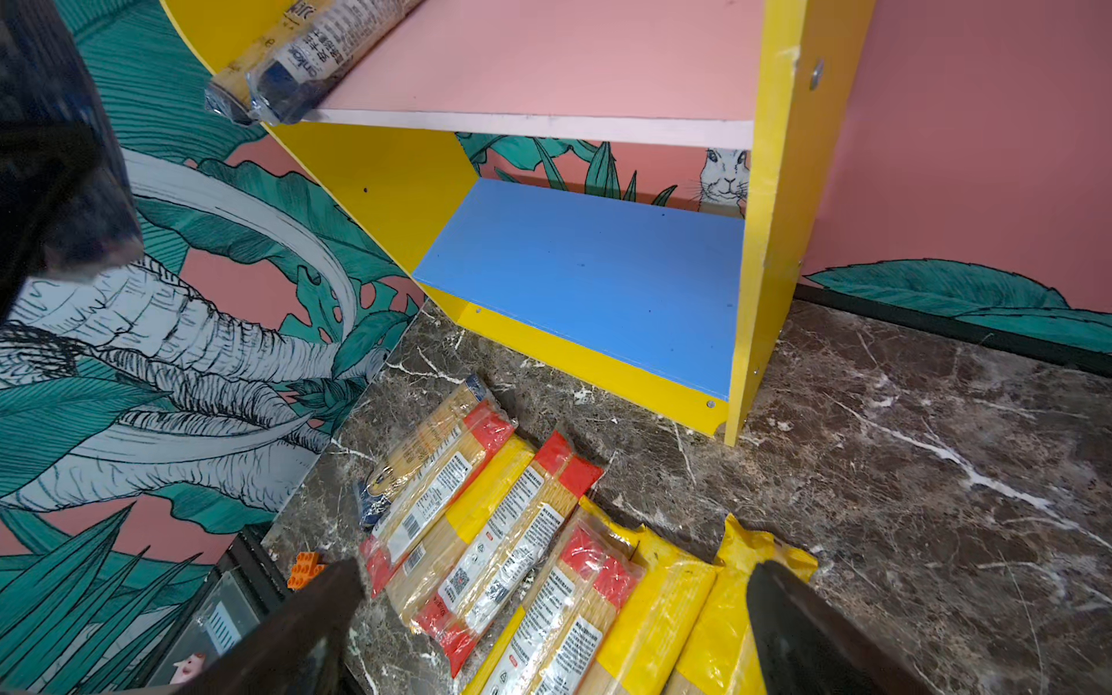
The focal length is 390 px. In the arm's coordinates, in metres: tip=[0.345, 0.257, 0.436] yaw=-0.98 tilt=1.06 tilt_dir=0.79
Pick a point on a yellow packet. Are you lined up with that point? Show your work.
Yellow packet: at (716, 667)
Where the gripper would land if it went straight down: (676, 611)
Offset right in the image ≈ 0.031 m
Offset up in the image ≈ -0.044 m
Image right, in the arm's axes = (cos(yaw), sin(yaw)) = (cos(-0.98), sin(-0.98)) = (0.557, -0.830)
Image up, in the arm's axes = (-sin(yaw), cos(yaw)) = (0.830, 0.557)
Move = offset right · image right + offset up · image up = 0.031 · (0.557, -0.830) + (-0.044) · (0.830, 0.557) = (-0.019, -0.050) m
Goal = tip + move = (0.345, 0.257) + (-0.019, -0.050) = (0.326, 0.207) m
Length of the move = √((-0.019)² + (-0.050)²) = 0.053 m
Lined up (within 0.02 m)? 0.053 ≥ 0.02, so no
